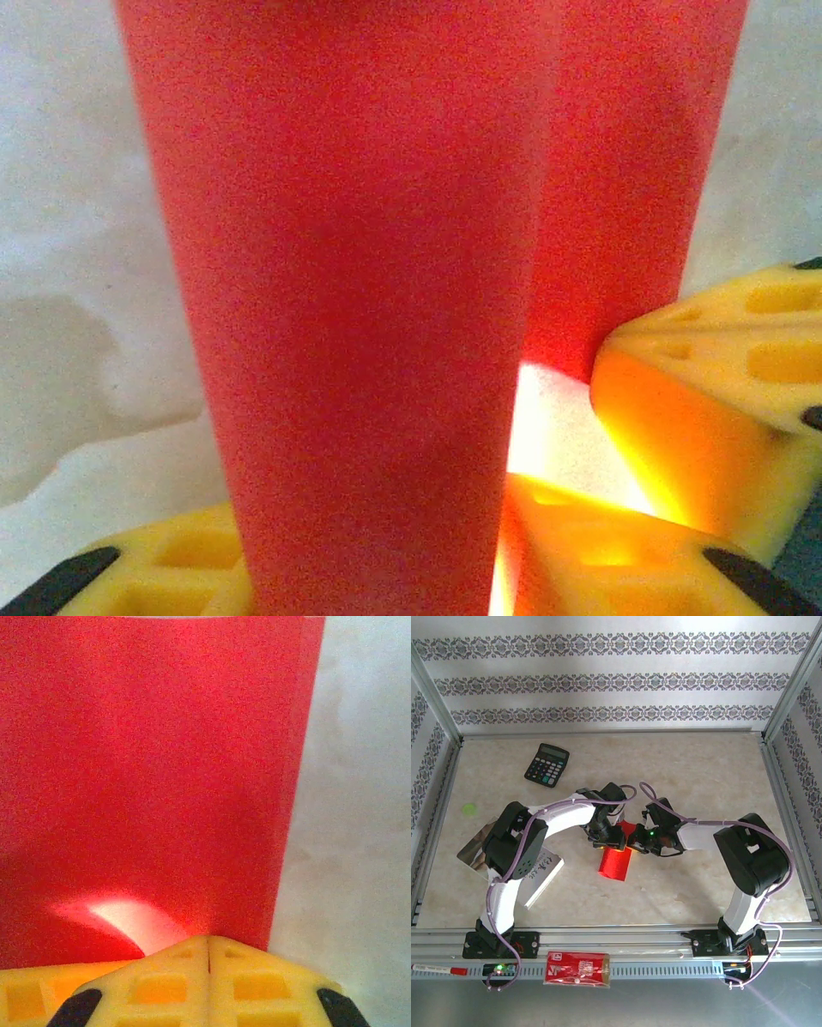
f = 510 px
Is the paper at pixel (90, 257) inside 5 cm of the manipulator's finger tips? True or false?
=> false
